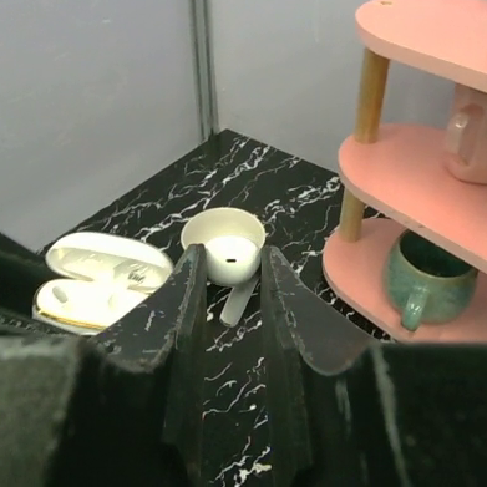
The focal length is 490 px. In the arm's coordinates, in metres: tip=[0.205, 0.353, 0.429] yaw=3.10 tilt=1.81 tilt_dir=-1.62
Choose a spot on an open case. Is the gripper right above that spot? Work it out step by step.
Open case: at (100, 279)
Spot straight below the gripper: (234, 256)
Gap right in the image: about -0.058 m
Gap up in the image: about 0.032 m (measured in the arm's xy plane; from this camera angle, the point appears below the landing spot)
Image right, in the arm's axes = (cos(yaw), sin(yaw)) = (cos(3.10), sin(3.10)) = (-0.999, 0.042)
Image up, in the arm's axes = (-sin(yaw), cos(yaw)) = (-0.042, -0.999)
Move = gap right * image right + gap up * image up = -0.058 * (-0.999, 0.042) + 0.032 * (-0.042, -0.999) = (0.057, -0.034) m
Goal = tip + move = (0.205, 0.353) + (0.057, -0.034) = (0.262, 0.319) m
Distance to move = sqrt(0.057^2 + (-0.034)^2) = 0.066 m
Lined up (within 0.02 m)? 0.066 >= 0.02, so no
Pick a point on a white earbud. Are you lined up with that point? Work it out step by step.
White earbud: at (61, 294)
Spot straight below the gripper: (234, 256)
Gap right in the image: about -0.073 m
Gap up in the image: about 0.025 m (measured in the arm's xy plane; from this camera angle, the point appears below the landing spot)
Image right, in the arm's axes = (cos(yaw), sin(yaw)) = (cos(3.10), sin(3.10)) = (-0.999, 0.042)
Image up, in the arm's axes = (-sin(yaw), cos(yaw)) = (-0.042, -0.999)
Move = gap right * image right + gap up * image up = -0.073 * (-0.999, 0.042) + 0.025 * (-0.042, -0.999) = (0.072, -0.028) m
Goal = tip + move = (0.205, 0.353) + (0.072, -0.028) = (0.277, 0.325) m
Distance to move = sqrt(0.072^2 + (-0.028)^2) = 0.077 m
Lined up (within 0.02 m)? 0.077 >= 0.02, so no
